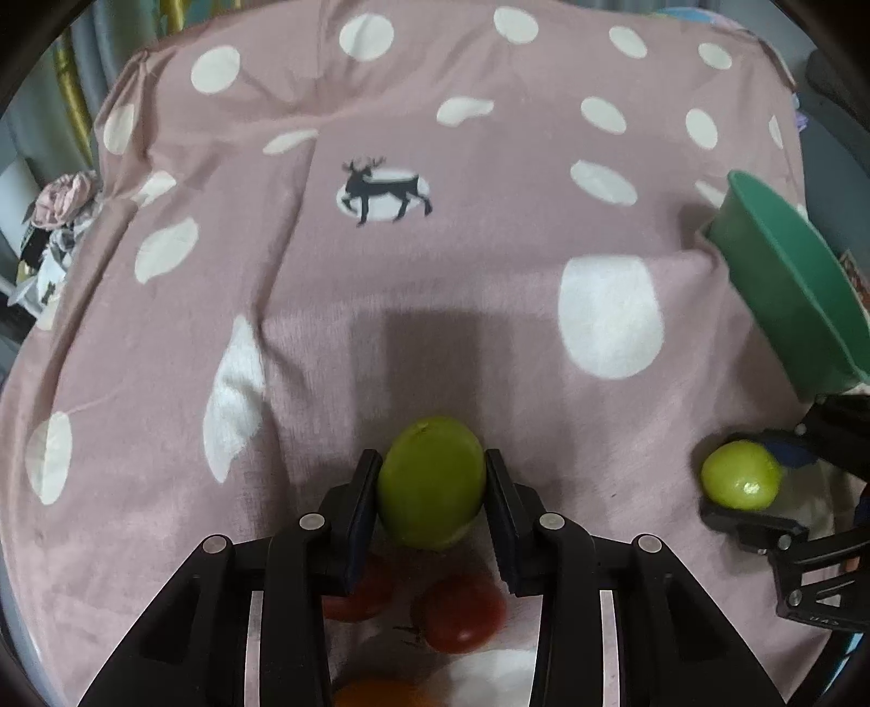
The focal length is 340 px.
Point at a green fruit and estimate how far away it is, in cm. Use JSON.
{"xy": [432, 481], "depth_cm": 9.7}
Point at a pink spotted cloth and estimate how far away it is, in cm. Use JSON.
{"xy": [463, 162], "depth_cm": 24.1}
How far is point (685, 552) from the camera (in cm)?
10.5
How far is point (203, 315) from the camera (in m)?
0.17
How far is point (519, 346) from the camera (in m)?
0.14
